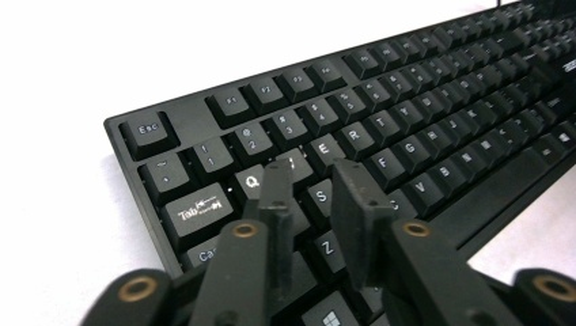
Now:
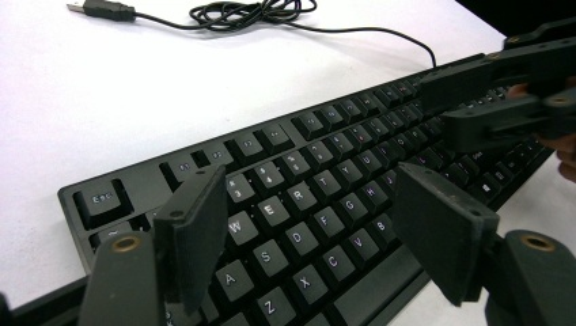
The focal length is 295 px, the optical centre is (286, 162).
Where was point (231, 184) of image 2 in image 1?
[281, 120]
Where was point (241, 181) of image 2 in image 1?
[291, 117]
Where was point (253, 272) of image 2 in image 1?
[308, 212]
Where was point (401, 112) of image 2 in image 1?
[464, 52]
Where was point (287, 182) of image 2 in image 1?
[341, 121]
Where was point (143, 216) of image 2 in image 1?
[191, 150]
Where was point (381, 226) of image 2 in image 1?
[445, 171]
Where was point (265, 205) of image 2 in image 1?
[319, 144]
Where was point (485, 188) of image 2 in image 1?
[563, 137]
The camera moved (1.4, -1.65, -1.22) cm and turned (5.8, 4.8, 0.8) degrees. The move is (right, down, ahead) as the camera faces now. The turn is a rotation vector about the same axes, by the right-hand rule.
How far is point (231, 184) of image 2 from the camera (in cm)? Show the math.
Same point in image 1: (281, 120)
Lens distortion: small
With the camera's turn undone = (281, 120) rotated by (-5.8, -4.8, -0.8) degrees = (256, 150)
Shift in y = 150 - 184 = -34 px
Pixels from centre = 150 - 162 = -12 px
Depth = (focal length * move down - pixels from centre * move ahead) / shift = (295 * (-1.65) - (-12) * (-1.22)) / (-34) = (-486.75 - 14.64) / (-34) = -501.39 / (-34) = 14.7 cm
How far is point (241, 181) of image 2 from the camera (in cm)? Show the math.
Same point in image 1: (291, 117)
Lens distortion: small
With the camera's turn undone = (291, 117) rotated by (-5.8, -4.8, -0.8) degrees = (266, 147)
Shift in y = 147 - 181 = -34 px
Pixels from centre = 147 - 162 = -15 px
Depth = (focal length * move down - pixels from centre * move ahead) / shift = (295 * (-1.65) - (-15) * (-1.22)) / (-34) = (-486.75 - 18.3) / (-34) = -505.05 / (-34) = 14.9 cm
